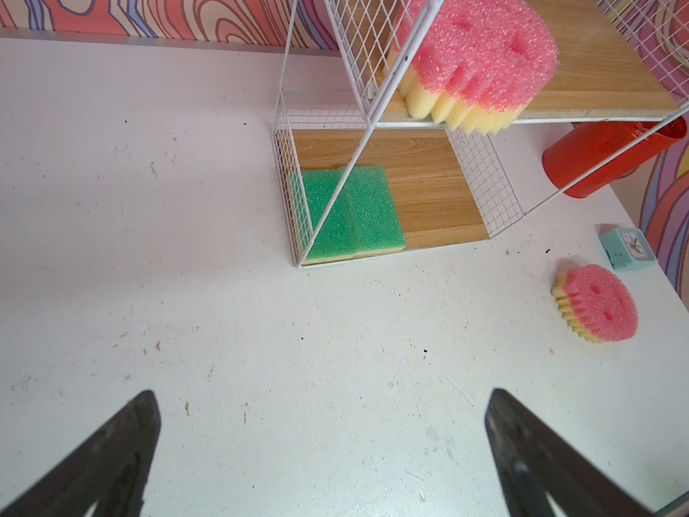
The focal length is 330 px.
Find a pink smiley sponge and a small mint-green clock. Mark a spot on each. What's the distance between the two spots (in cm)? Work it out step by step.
Pink smiley sponge: at (594, 300), depth ≈ 45.5 cm
Small mint-green clock: at (624, 243), depth ≈ 53.2 cm
Difference in the image plane ≈ 13.1 cm
Depth difference = 53.2 − 45.5 = 7.7 cm
Total distance = √(difference in the image plane² + depth difference²) = √(13.1² + 7.7²) = 15.2 cm
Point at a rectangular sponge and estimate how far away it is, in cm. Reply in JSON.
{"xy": [363, 230], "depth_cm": 41.6}
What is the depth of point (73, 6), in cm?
46.7
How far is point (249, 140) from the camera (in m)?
0.469
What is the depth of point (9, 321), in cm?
31.3
